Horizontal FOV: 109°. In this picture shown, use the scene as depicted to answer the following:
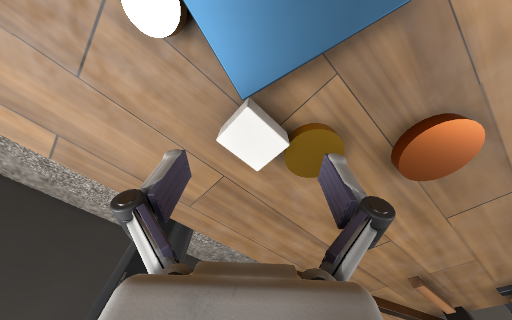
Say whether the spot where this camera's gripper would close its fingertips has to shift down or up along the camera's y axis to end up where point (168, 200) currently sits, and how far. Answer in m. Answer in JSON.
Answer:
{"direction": "down", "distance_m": 0.020}

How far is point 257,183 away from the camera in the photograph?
0.865 ft

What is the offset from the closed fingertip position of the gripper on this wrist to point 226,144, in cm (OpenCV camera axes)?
(-3.0, -1.9, 5.6)

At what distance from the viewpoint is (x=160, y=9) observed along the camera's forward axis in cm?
14.1

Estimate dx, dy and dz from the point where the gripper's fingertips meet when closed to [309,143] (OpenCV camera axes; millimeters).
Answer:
(61, -22, 70)

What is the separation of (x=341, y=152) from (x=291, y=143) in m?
0.059

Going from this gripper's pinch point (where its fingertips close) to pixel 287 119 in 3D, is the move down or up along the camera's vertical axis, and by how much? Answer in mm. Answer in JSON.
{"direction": "up", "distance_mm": 49}

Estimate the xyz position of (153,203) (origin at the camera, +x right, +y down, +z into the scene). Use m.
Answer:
(-0.054, 0.023, 0.098)

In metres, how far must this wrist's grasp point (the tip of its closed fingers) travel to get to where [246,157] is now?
0.066

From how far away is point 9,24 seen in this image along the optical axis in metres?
0.161

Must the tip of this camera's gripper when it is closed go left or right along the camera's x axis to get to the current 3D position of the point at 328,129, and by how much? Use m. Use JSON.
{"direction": "right", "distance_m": 0.079}

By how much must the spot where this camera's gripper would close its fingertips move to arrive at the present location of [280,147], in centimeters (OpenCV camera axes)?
(2.7, -1.6, 5.7)

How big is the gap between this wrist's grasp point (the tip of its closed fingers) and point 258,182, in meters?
0.129

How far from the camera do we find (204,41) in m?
0.166

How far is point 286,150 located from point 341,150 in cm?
6.2

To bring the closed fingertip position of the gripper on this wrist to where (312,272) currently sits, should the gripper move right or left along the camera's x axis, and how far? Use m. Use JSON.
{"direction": "right", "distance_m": 0.021}

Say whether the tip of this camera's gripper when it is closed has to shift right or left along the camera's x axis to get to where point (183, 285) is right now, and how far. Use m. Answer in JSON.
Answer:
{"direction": "left", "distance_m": 0.018}

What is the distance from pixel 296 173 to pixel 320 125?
0.065 meters

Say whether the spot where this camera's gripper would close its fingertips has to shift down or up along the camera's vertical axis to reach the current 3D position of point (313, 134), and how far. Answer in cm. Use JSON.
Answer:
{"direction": "up", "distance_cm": 3.1}

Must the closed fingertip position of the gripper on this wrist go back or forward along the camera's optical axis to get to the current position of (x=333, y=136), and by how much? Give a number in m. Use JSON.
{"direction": "forward", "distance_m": 0.064}
